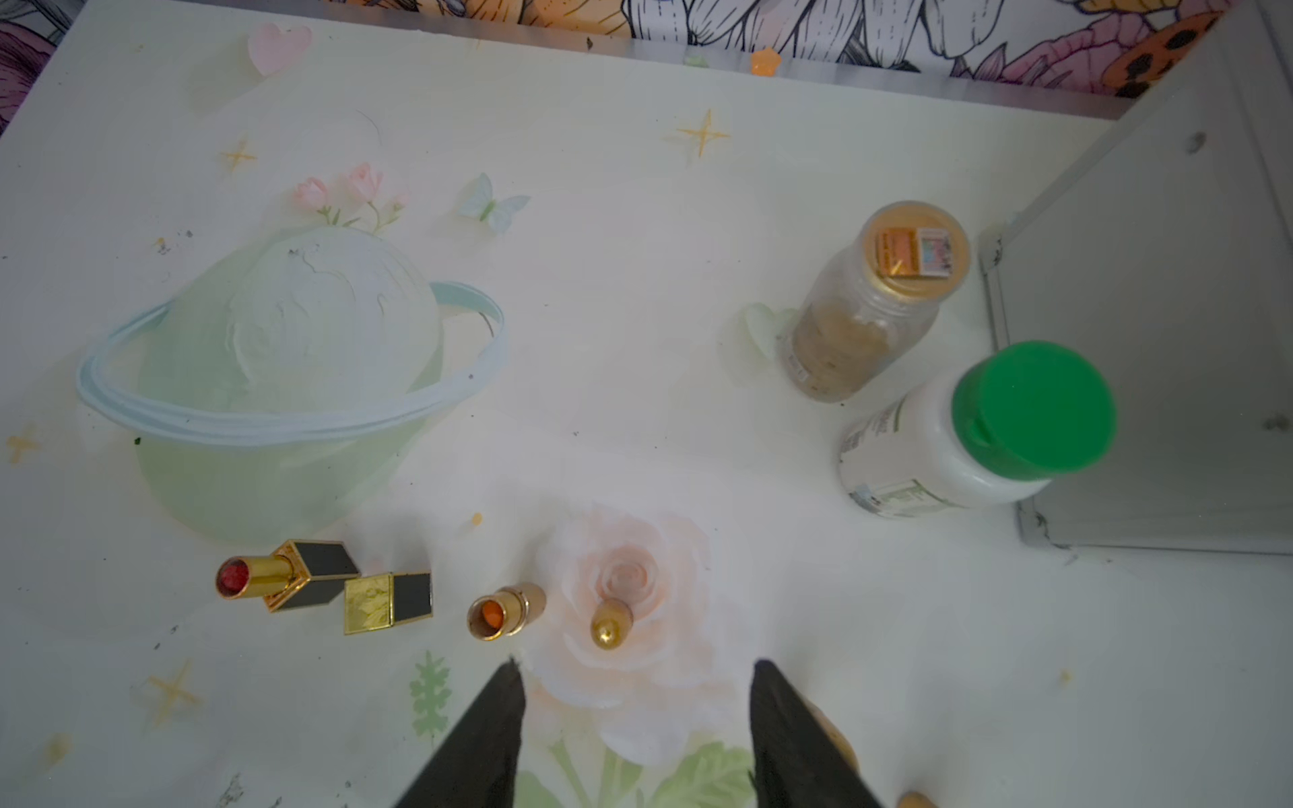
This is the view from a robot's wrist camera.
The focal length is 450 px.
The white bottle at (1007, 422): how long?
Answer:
108 mm.
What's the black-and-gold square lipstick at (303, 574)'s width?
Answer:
29 mm.
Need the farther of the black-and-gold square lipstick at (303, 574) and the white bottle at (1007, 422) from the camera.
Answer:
The black-and-gold square lipstick.
